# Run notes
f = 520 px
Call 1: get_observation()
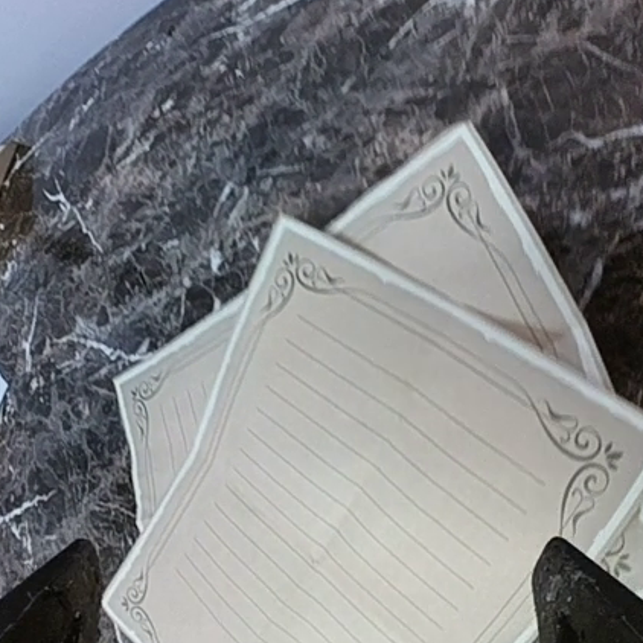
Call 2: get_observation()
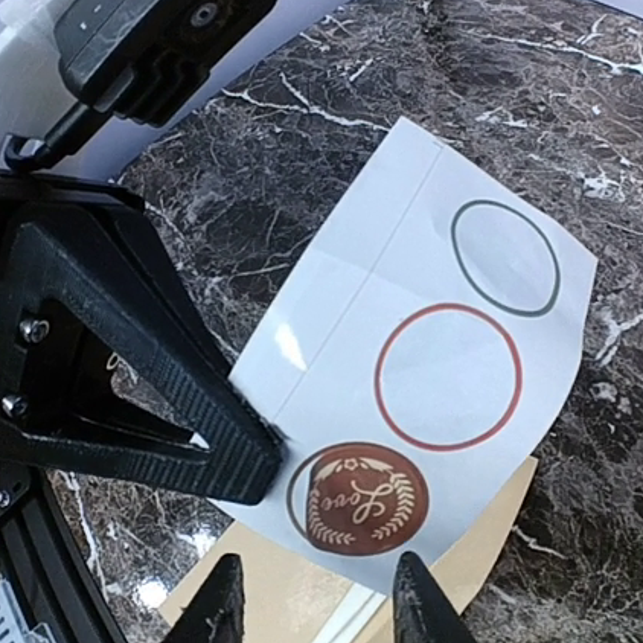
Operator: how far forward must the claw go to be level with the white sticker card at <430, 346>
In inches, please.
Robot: 1.3
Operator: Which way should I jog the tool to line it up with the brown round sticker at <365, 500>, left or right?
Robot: right
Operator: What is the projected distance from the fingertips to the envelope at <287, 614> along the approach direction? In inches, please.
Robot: 4.0
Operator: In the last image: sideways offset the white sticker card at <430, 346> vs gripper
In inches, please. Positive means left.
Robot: -0.9
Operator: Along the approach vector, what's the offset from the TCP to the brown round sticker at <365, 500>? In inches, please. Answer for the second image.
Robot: 0.8
